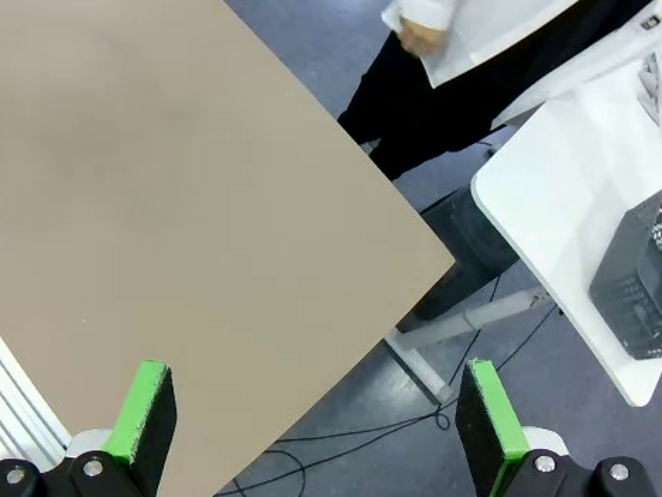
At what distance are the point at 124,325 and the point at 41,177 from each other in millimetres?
243

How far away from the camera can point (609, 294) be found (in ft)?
2.767

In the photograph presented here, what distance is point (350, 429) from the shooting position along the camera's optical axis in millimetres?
1575

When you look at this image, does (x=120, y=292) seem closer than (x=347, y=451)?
Yes

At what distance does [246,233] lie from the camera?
0.708 meters

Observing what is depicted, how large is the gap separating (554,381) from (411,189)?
37.84 inches

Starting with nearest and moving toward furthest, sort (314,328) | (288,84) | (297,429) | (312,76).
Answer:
(314,328)
(288,84)
(297,429)
(312,76)

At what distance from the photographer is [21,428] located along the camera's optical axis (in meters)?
0.633

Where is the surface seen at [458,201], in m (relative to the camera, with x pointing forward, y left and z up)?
(1.450, -0.368, 0.136)

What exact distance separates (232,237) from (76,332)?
24.7 cm

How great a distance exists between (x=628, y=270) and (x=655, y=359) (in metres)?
0.284

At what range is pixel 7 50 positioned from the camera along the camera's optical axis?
665 mm

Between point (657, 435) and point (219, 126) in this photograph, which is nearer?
point (219, 126)

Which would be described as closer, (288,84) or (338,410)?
(288,84)

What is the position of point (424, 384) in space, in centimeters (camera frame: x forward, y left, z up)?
(170.4, -32.3, -46.6)

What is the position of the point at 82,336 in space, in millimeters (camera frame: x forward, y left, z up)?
(587, 311, -112)

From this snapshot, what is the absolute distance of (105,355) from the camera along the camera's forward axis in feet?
1.936

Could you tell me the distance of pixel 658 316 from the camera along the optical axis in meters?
0.785

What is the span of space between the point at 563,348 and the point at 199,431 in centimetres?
177.4

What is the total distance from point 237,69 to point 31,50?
0.346 meters

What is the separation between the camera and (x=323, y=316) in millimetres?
708

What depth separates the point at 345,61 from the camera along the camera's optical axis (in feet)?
6.709

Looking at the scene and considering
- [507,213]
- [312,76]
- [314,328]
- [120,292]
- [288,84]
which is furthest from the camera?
[312,76]
